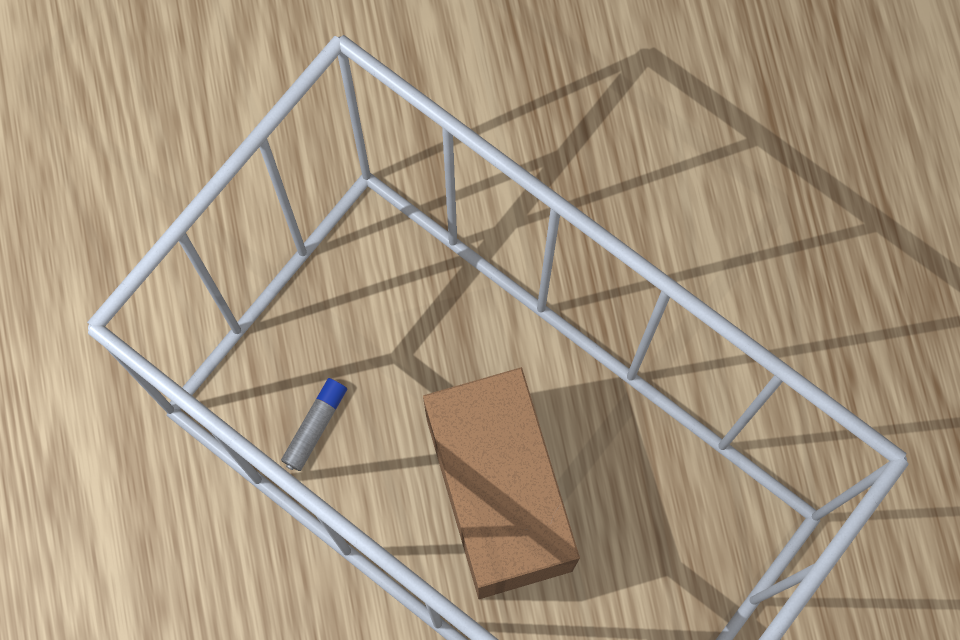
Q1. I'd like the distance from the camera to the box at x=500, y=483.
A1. approximately 0.732 m

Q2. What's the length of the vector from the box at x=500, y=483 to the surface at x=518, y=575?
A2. approximately 0.039 m

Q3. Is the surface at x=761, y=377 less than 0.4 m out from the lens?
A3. no

